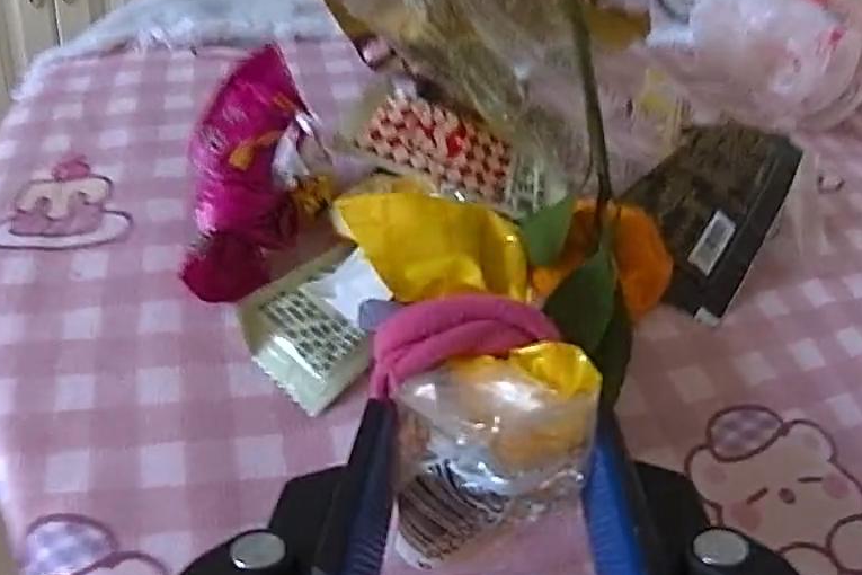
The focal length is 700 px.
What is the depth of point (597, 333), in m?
0.168
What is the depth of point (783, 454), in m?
0.177
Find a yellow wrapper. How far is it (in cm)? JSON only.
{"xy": [431, 237], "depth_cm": 15.7}
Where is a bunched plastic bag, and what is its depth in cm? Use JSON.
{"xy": [781, 41], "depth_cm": 31.5}
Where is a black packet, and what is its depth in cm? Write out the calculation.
Position in the image: (723, 213)
Opposite edges: (641, 177), (764, 242)
Size in the image = sqrt((764 - 641)^2 + (242 - 177)^2) = 139 px
True size ≈ 5.0 cm
Distance from the camera = focal length * true size / size in the image = 700 * 5.0 / 139 = 25.2 cm
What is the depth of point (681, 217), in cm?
22.9
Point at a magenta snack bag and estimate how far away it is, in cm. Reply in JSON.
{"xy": [239, 156], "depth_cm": 19.0}
